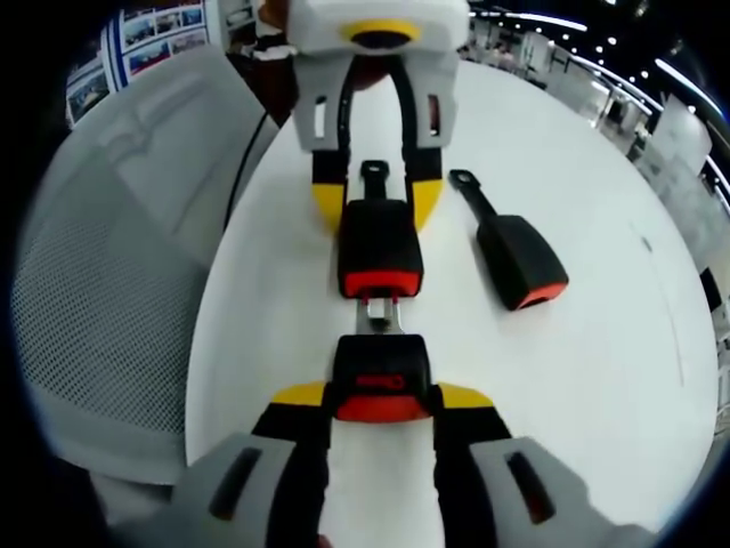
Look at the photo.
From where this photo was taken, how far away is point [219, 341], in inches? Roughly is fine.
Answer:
Maybe 5 in.
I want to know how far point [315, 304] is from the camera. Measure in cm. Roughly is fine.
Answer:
Roughly 15 cm from the viewpoint.
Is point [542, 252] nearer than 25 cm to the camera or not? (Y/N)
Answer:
Y.
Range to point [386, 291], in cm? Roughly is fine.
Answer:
About 15 cm.
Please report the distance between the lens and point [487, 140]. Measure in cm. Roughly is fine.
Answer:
Depth: 28 cm.
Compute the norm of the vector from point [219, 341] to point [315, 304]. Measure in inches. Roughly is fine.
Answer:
I'd say 3 in.
